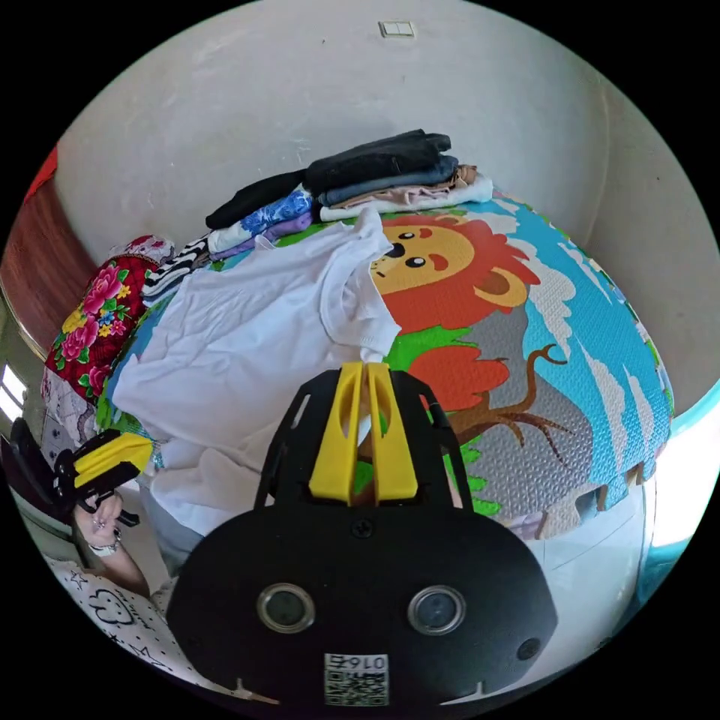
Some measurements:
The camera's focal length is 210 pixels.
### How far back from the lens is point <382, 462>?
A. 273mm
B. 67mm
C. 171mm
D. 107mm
B

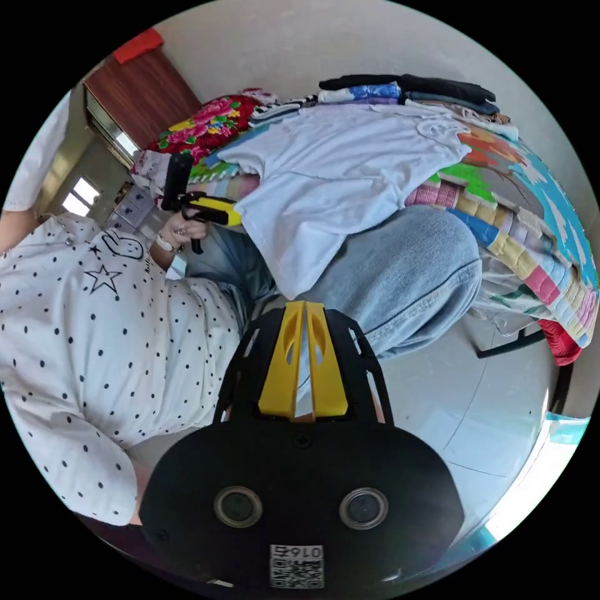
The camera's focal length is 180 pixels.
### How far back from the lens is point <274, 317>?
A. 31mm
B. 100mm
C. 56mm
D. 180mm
B

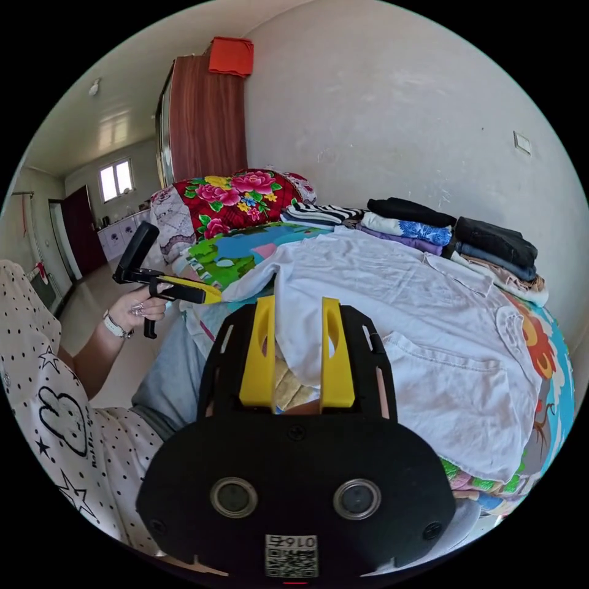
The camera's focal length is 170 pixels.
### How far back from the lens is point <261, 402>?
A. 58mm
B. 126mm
A

